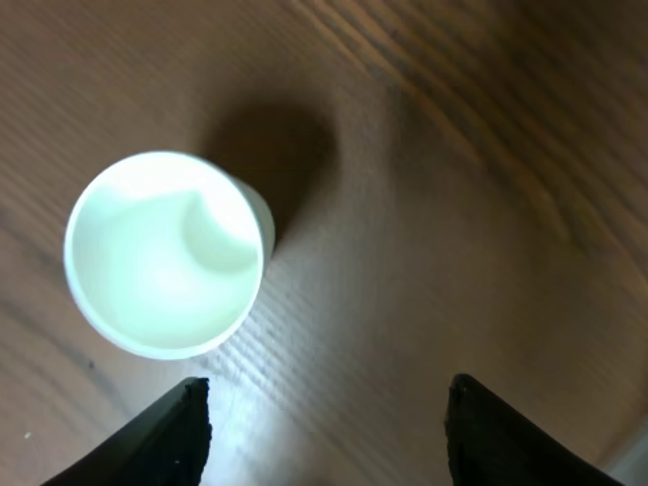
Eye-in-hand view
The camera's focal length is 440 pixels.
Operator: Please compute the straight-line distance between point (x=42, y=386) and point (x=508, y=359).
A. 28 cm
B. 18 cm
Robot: A.
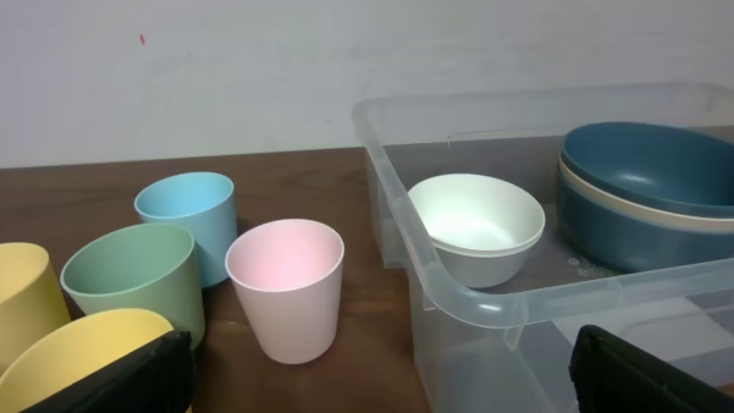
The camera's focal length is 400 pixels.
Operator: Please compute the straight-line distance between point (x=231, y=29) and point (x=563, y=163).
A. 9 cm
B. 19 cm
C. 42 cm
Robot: C.
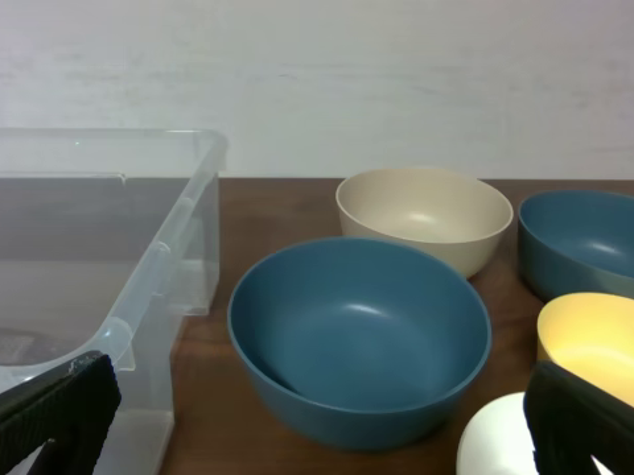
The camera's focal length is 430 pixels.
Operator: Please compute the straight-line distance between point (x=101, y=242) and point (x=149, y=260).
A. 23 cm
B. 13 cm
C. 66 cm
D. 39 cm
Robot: A.
